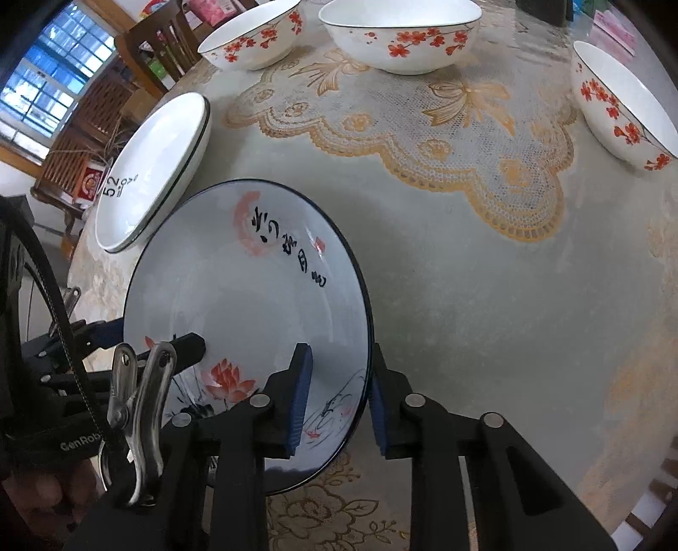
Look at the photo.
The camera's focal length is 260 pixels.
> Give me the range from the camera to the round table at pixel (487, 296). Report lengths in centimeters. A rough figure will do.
12 cm.
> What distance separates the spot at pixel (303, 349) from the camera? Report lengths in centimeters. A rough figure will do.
11 cm.
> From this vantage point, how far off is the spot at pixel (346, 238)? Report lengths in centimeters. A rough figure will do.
14 cm.
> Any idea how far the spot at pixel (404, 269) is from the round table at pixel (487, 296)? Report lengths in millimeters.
45 mm.
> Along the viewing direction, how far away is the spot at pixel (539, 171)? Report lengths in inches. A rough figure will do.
5 in.
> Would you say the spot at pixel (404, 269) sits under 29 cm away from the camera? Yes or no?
Yes.
